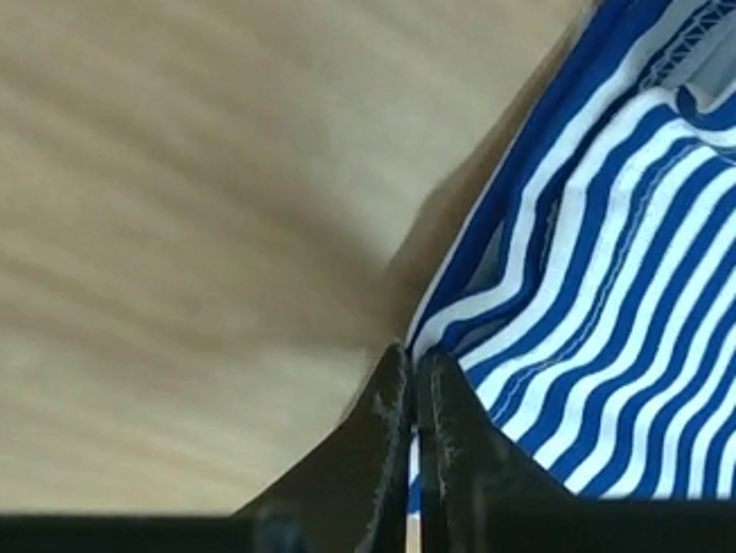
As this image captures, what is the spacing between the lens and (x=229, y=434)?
15.6 cm

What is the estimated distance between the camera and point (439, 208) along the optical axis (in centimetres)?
14.8

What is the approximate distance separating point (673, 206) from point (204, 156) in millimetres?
82

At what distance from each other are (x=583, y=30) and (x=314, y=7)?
45 mm

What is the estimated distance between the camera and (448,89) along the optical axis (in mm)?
140

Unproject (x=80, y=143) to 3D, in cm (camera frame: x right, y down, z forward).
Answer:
(-4.0, -1.9, 12.8)

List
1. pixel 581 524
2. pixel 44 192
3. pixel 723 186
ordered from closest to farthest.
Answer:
pixel 581 524 < pixel 44 192 < pixel 723 186

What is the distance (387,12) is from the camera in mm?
132

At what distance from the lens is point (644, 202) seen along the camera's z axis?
15.3cm

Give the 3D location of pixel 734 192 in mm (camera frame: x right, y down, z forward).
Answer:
(68, -15, 158)

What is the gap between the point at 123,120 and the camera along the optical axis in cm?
12.8

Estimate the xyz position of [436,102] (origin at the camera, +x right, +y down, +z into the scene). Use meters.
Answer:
(0.011, -0.028, 0.140)

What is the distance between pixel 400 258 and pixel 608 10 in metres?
0.053

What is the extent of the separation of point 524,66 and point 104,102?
0.212 feet

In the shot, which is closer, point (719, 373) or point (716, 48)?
point (716, 48)

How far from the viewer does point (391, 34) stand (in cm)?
13.3

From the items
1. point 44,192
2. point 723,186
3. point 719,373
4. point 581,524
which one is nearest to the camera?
point 581,524

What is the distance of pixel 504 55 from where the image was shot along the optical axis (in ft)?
0.458

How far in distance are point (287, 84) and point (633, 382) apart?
0.089 m

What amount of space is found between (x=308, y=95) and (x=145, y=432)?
6.3 cm

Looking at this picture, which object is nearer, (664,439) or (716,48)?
(716,48)

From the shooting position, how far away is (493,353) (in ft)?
0.508

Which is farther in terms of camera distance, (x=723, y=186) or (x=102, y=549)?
(x=723, y=186)
